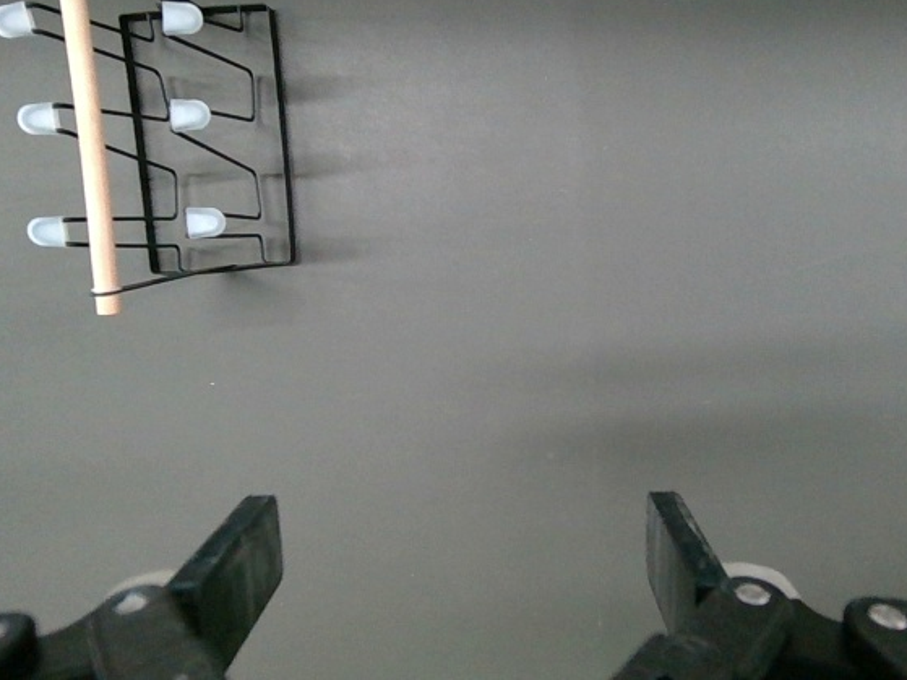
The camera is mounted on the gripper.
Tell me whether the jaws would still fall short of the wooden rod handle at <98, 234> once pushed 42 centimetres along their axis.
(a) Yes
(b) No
(b)
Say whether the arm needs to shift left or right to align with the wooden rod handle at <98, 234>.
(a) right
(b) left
(b)
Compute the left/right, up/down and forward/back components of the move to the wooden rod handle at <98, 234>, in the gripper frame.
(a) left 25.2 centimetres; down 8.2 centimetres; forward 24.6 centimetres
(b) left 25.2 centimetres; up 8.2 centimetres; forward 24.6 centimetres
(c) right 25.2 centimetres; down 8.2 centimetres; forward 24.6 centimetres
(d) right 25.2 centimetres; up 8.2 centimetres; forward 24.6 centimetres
(b)
